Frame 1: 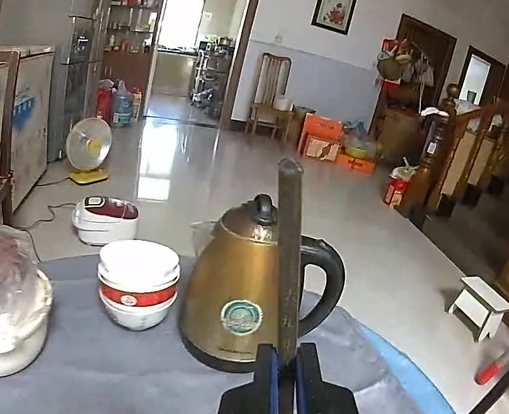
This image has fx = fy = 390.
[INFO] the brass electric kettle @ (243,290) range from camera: 0.46 m
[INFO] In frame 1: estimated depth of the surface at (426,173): 3.05 m
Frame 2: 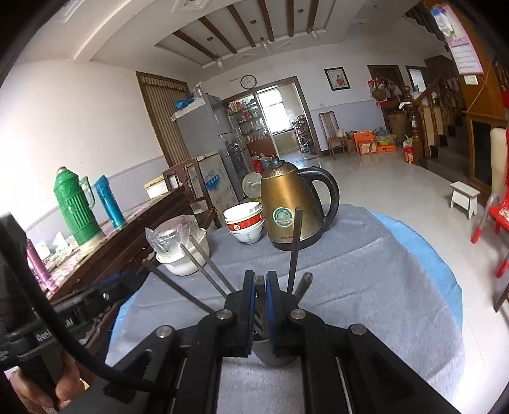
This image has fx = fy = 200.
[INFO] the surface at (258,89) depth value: 3.71 m
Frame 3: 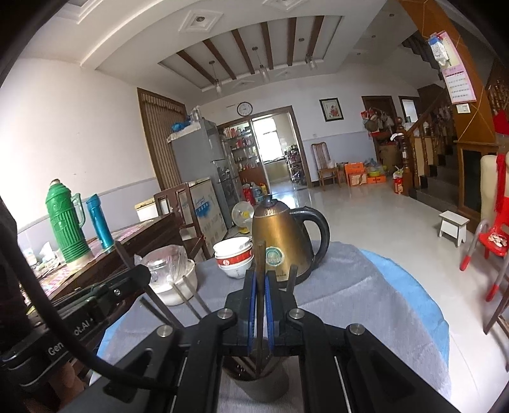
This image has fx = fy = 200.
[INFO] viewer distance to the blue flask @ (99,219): 0.61 m
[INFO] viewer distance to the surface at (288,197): 4.04 m
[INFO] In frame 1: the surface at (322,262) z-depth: 0.51 m
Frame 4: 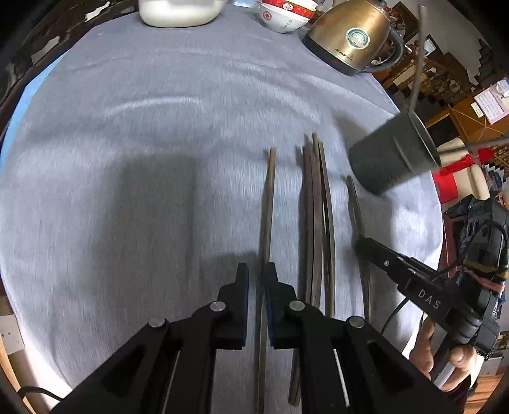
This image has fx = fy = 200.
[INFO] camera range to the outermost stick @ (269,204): 0.16 m
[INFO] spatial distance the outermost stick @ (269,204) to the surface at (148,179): 0.10 m
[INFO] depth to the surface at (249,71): 0.20 m
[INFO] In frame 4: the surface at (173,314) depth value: 0.11 m
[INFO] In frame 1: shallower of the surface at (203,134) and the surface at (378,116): the surface at (203,134)
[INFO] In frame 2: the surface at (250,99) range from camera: 3.99 m
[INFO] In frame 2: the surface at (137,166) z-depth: 1.85 m
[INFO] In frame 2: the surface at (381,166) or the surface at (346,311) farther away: the surface at (381,166)
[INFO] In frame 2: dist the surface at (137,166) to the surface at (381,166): 3.38 m
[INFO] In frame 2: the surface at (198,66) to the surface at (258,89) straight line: 1.49 m
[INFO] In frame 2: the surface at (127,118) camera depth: 1.70 m
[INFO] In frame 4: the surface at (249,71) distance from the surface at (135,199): 0.21 m
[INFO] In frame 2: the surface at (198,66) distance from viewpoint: 2.83 m
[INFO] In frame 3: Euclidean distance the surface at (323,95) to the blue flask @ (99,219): 4.85 m
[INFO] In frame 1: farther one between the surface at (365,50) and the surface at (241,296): the surface at (365,50)
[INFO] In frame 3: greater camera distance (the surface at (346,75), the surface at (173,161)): the surface at (346,75)
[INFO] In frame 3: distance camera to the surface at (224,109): 4.10 m
